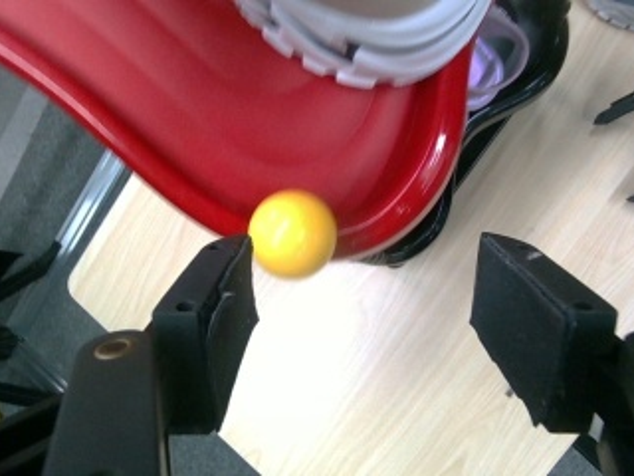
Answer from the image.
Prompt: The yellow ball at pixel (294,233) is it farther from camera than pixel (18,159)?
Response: no

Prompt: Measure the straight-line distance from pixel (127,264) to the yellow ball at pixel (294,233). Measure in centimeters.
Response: 48.4 centimeters

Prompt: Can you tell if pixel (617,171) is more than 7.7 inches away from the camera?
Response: yes

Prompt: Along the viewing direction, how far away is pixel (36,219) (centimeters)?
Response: 133.0 centimeters

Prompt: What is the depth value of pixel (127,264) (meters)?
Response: 0.561 meters

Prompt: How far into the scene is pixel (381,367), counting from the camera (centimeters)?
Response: 47.6 centimeters

